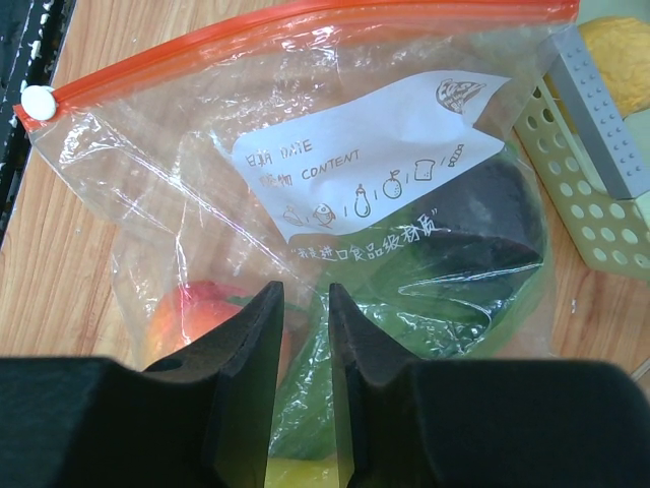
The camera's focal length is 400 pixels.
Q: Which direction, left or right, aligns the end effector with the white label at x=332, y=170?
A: Right, no doubt.
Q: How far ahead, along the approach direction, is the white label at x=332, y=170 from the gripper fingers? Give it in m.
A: Something like 0.039 m.
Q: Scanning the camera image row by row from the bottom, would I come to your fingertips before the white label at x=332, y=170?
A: Yes.
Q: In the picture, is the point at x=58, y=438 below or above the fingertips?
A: In the picture, the point at x=58, y=438 is below the fingertips.
